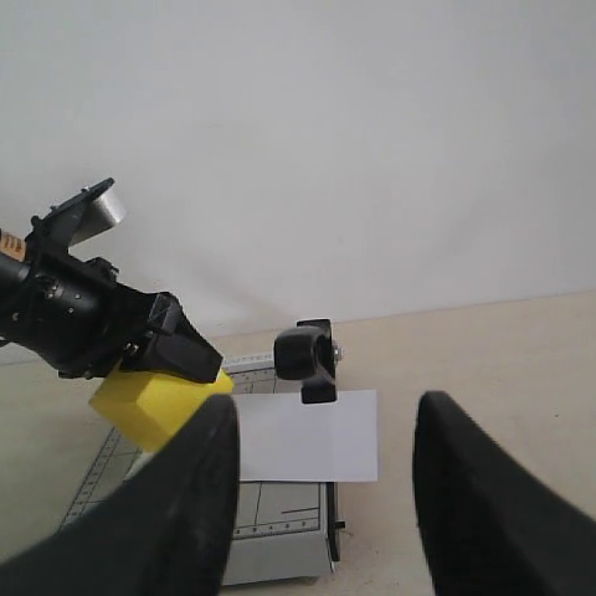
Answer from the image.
**Distance from the end of the fingers to the grey gridded cutter board at pixel (x=279, y=540), please. Tell me briefly.**
The grey gridded cutter board at pixel (x=279, y=540) lies roughly 11.1 inches from the fingertips.

**Is the fingertip distance to the white paper at pixel (x=294, y=441) shorter than 7 inches?**
No

